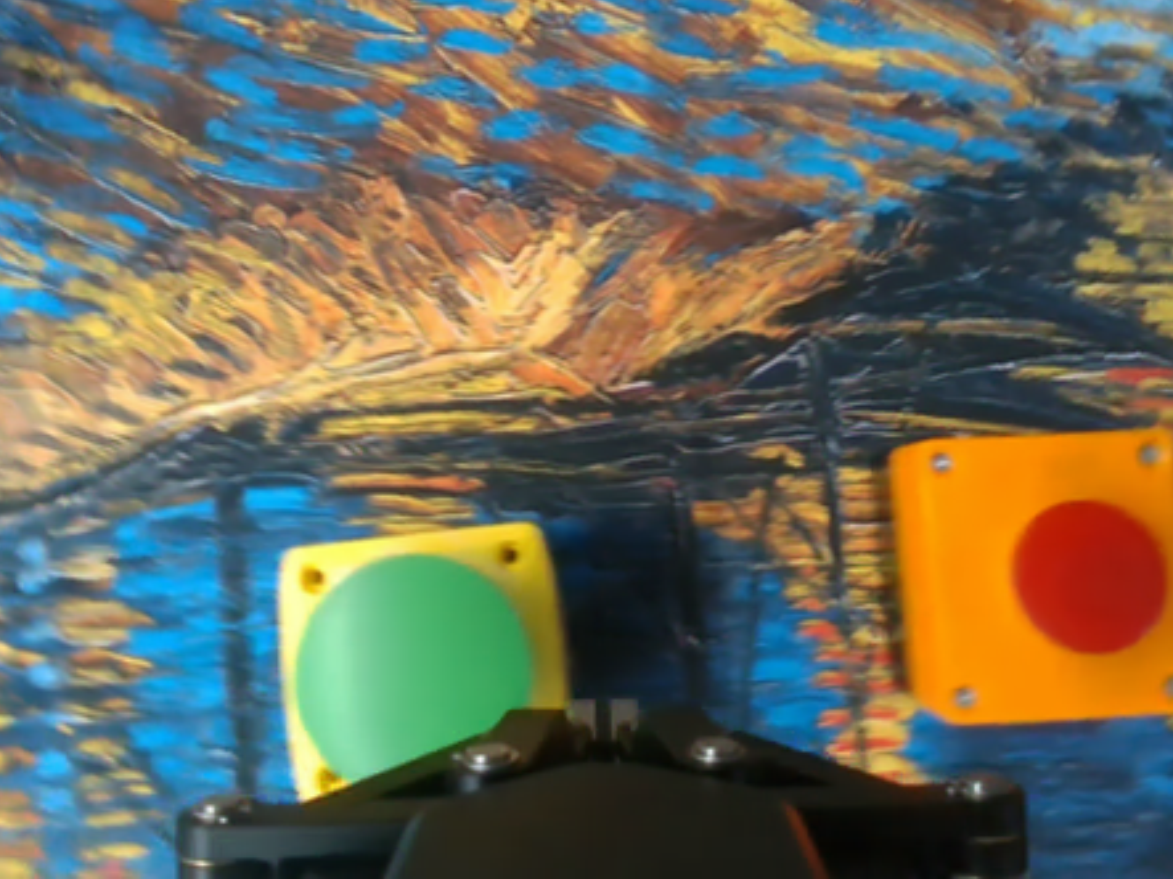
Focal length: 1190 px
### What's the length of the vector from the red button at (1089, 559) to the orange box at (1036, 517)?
~16mm

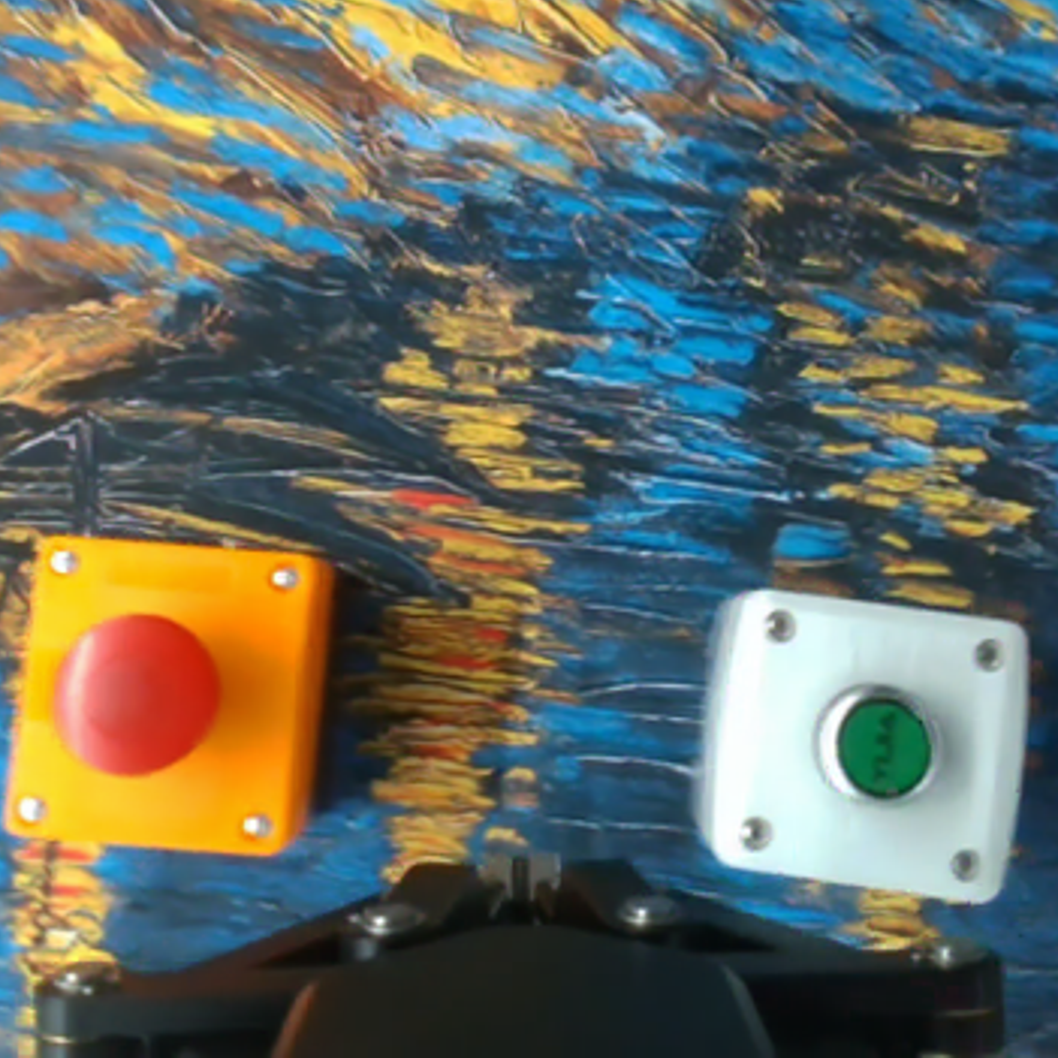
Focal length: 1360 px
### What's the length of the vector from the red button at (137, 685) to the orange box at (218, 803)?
~41mm

